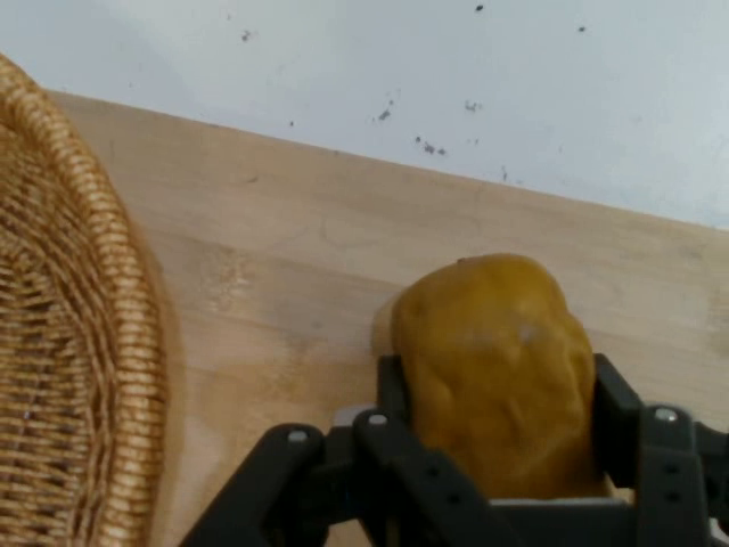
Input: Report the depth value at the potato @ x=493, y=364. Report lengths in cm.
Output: 16.1
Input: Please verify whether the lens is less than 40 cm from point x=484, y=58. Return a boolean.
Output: true
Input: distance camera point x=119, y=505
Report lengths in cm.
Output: 15.3
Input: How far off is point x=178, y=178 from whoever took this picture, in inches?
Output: 10.1
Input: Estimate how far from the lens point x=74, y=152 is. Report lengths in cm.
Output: 17.5
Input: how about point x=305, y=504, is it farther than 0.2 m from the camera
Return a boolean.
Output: false
